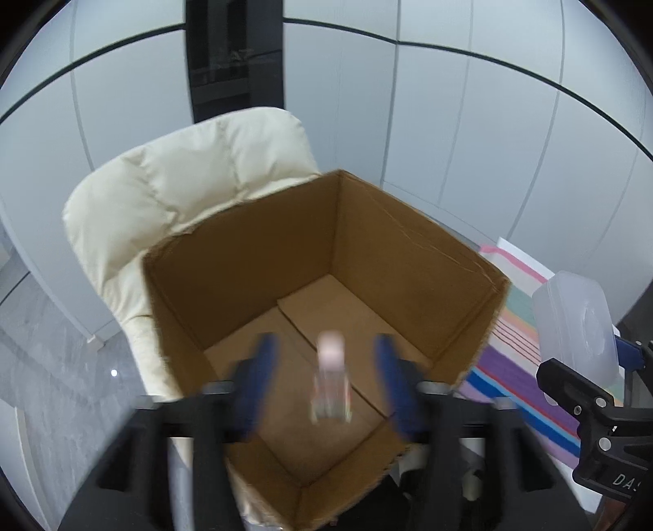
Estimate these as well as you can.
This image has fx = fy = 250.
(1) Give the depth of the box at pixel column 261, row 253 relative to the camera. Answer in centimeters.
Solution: Roughly 33.7 cm from the viewpoint.
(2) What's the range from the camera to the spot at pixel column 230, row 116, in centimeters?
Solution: I'd estimate 40.6 cm.
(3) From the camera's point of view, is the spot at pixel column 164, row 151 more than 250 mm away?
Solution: Yes
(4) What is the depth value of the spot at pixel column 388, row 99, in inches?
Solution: It's about 45.7 in away.
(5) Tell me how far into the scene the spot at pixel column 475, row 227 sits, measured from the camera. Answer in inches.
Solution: Maybe 48.6 in.
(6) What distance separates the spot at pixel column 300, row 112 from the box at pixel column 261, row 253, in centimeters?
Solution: Estimated: 87.4 cm.
